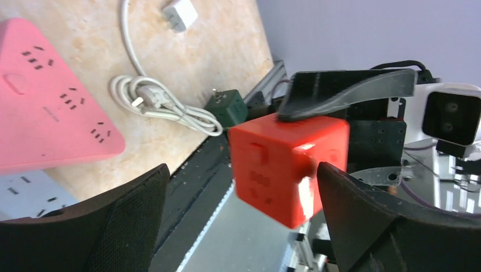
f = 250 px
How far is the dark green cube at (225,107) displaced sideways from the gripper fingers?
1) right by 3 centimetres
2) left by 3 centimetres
2) left by 3 centimetres
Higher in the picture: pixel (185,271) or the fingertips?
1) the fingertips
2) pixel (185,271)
1) the fingertips
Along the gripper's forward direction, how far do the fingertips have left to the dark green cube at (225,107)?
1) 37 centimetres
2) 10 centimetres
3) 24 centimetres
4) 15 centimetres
3) 24 centimetres
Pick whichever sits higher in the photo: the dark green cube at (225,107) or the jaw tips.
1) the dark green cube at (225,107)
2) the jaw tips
1) the dark green cube at (225,107)
